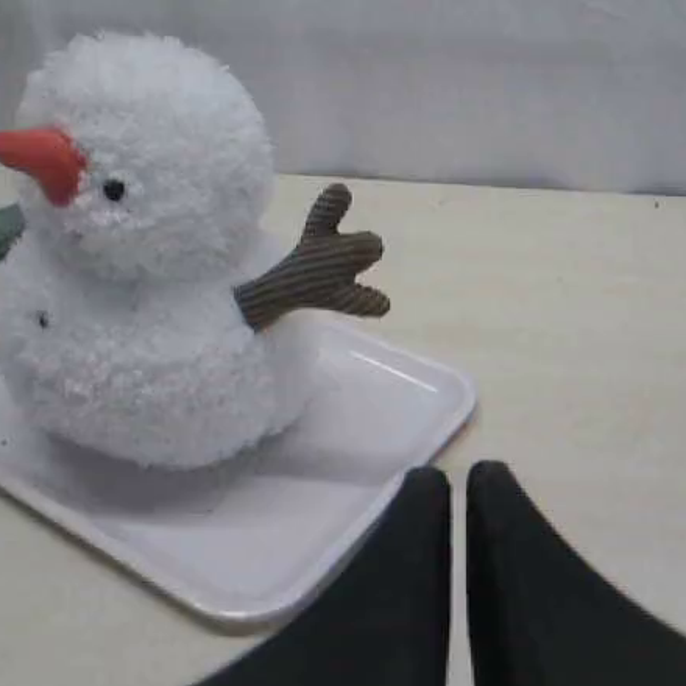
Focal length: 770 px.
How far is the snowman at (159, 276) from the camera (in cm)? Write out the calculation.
Actual size ≈ 17.1 cm
Edge pixels: (15, 130), (295, 414)
Size in the image = √((295 − 15)² + (414 − 130)²) = 399 px
Distance = focal length × actual size ÷ size in the image = 770 × 17.1 ÷ 399 = 33.0 cm
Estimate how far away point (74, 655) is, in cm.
29.6
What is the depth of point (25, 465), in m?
0.378
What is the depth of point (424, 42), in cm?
62.8
